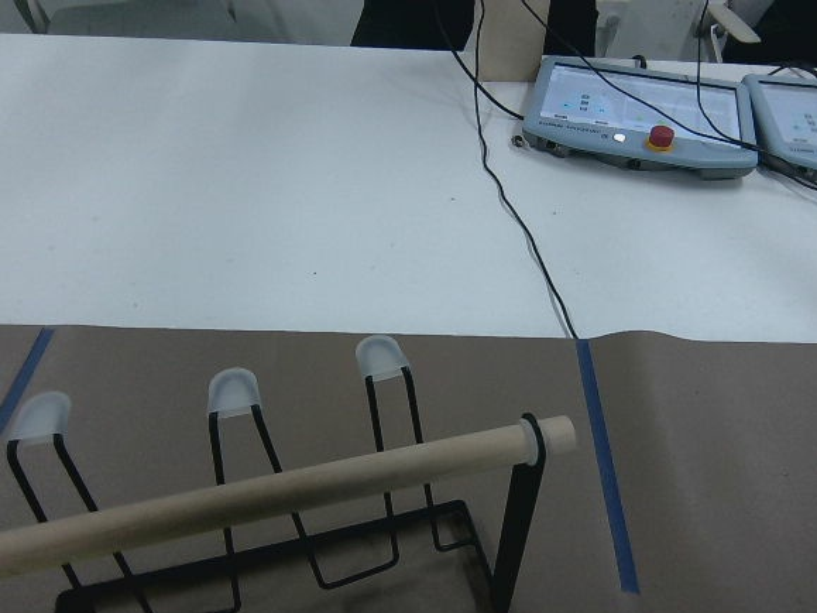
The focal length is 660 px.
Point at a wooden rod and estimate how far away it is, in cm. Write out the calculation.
Location: (195, 512)
Opposite edges: (260, 478), (269, 516)
Size in pixels = sqrt((269 - 260)**2 + (516 - 478)**2) = 39 px
Real size ~ 1.3 cm
Distance = focal length * real size / size in pixels = 660 * 1.3 / 39 = 22.0 cm
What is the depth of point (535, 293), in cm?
69.3
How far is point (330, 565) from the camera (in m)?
0.379
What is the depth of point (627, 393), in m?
0.476
